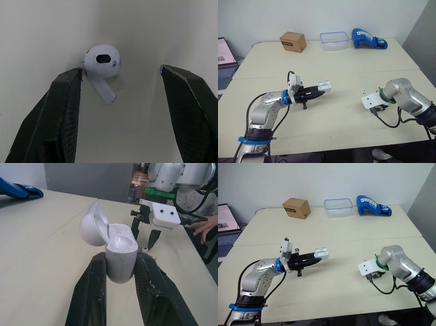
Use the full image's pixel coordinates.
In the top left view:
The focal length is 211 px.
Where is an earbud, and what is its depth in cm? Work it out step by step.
Position in the image: (102, 59)
Endpoints: (99, 94), (103, 45)
Apparent size = √((103 - 99)² + (94 - 45)²) = 49 px
Real size ≈ 2.5 cm
Depth = focal length · real size / apparent size = 211 · 2.5 / 49 = 10.8 cm
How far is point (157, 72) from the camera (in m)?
0.105
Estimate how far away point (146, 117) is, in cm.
11.0
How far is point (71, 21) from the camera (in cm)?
9.6
